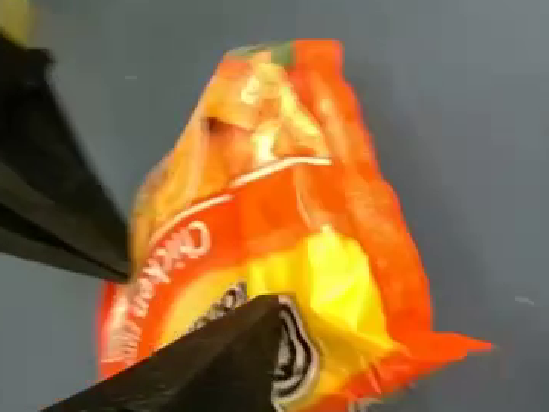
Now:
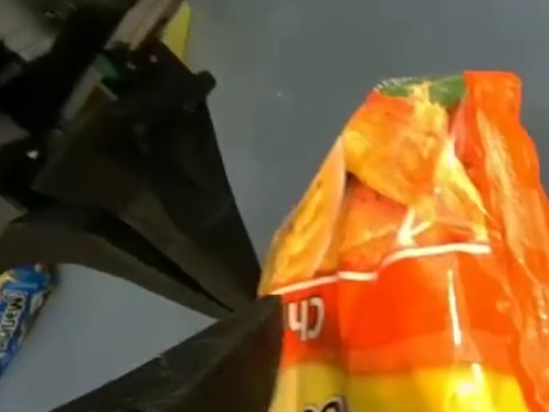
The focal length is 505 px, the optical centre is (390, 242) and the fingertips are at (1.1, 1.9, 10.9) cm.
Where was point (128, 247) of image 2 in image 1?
out of view
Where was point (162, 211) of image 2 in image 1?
[20, 180]
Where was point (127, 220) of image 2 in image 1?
out of view
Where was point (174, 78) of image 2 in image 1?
[11, 55]
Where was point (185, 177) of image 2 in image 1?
[37, 148]
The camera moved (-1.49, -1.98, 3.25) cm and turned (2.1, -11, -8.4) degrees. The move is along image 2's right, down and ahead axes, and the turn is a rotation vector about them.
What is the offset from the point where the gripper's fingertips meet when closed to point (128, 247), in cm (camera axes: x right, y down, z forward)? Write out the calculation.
Same point in image 1: out of view, so can't triangulate
Estimated depth ~ 15.1 cm
Right of the camera = (x - centre x) * depth / focal length = (128 - 390) * 15.1 / 505 = -7.8 cm
Down from the camera = (y - centre y) * depth / focal length = (247 - 242) * 15.1 / 505 = 0.1 cm
From the fingertips = (right, down, depth) - fingertips = (-7.8, 0.1, 15.1) - (1.1, 1.9, 10.9) = (-8.9, -1.8, 4.2) cm
Would the fingertips close on that exact spot? no
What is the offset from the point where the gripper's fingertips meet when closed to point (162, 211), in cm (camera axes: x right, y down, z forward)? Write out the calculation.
Same point in image 1: (20, 180)
Lens distortion: small
Without the rotation = (20, 180) rotated by (-2.1, 11, 8.4) degrees = (163, 163)
Disparity in y = 163 - 211 = -48 px
Pixels from centre = 163 - 242 = -79 px
Depth = (focal length * move down - pixels from centre * move ahead) / disparity = (505 * (-1.98) - (-79) * 3.25) / (-48) = (-999.9 - (-256.75)) / (-48) = -743.15 / (-48) = 15.5 cm
Right of the camera = (x - centre x) * depth / focal length = (162 - 390) * 15.5 / 505 = -7.0 cm
Down from the camera = (y - centre y) * depth / focal length = (211 - 242) * 15.5 / 505 = -1.0 cm
From the fingertips = (right, down, depth) - fingertips = (-7.0, -1.0, 15.5) - (1.1, 1.9, 10.9) = (-8.1, -2.9, 4.6) cm
Would the fingertips close on that exact spot? no
